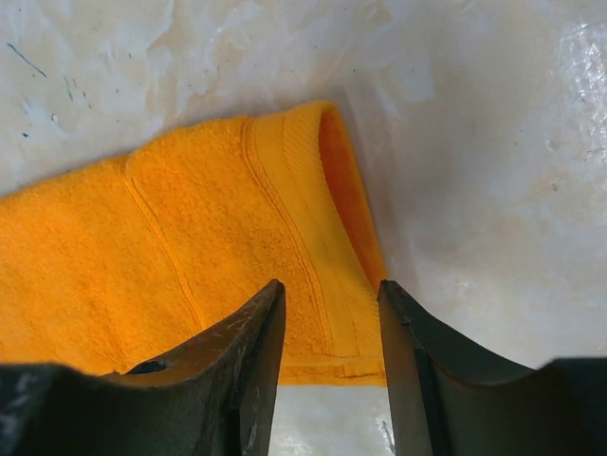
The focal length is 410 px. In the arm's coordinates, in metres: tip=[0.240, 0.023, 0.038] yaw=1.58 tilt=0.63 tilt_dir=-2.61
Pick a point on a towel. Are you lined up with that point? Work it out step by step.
Towel: at (112, 258)
Where the gripper would land if it went straight down: (350, 268)
Offset right in the picture ~ -0.131 m
Offset up in the picture ~ -0.017 m (as if seen from straight overhead; perspective puts the point's pixel above the landing spot)
Picture right, in the arm's axes = (cos(yaw), sin(yaw)) = (cos(1.58), sin(1.58)) = (-0.009, 1.000)
Picture up, in the arm's axes = (-sin(yaw), cos(yaw)) = (-1.000, -0.009)
Move = offset right * picture right + offset up * picture up = -0.131 * (-0.009, 1.000) + (-0.017) * (-1.000, -0.009) = (0.018, -0.131) m
New position = tip + move = (0.240, 0.023) + (0.018, -0.131) = (0.258, -0.108) m
Length of the move = sqrt(0.018**2 + (-0.131)**2) = 0.132 m
Lined up (within 0.02 m)? 0.132 >= 0.02, so no
